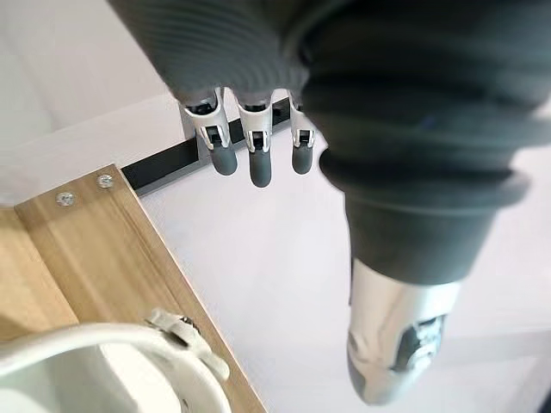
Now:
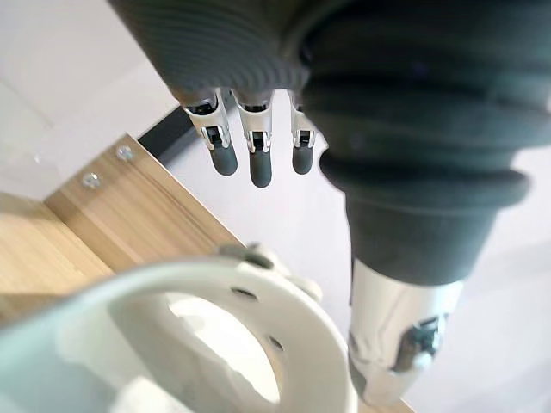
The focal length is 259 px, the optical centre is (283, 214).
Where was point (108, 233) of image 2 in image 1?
[65, 251]
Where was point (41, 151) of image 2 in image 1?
[28, 154]
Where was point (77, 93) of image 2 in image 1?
[79, 105]
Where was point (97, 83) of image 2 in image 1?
[102, 101]
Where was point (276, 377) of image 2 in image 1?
out of view
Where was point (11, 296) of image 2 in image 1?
out of view
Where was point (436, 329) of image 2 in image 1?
on the gripper
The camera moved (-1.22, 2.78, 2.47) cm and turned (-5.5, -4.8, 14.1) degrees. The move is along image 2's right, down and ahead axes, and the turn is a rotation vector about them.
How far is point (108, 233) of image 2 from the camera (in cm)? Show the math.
Match in image 1: (65, 251)
Lens distortion: small
Without the rotation = (65, 251) rotated by (5.5, 4.8, -14.1) degrees = (114, 270)
Disparity in y = 270 - 233 = 37 px
Pixels from centre = 270 - 214 = 56 px
Depth = (focal length * move down - pixels from centre * move ahead) / disparity = (259 * 2.78 - 56 * 2.47) / 37 = (720.02 - 138.32) / 37 = 581.7 / 37 = 15.7 cm
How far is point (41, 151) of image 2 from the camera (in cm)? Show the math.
Match in image 1: (28, 154)
Lens distortion: small
Without the rotation = (28, 154) rotated by (5.5, 4.8, -14.1) degrees = (55, 191)
Disparity in y = 191 - 151 = 40 px
Pixels from centre = 191 - 214 = -23 px
Depth = (focal length * move down - pixels from centre * move ahead) / disparity = (259 * 2.78 - (-23) * 2.47) / 40 = (720.02 - (-56.81)) / 40 = 776.83 / 40 = 19.4 cm
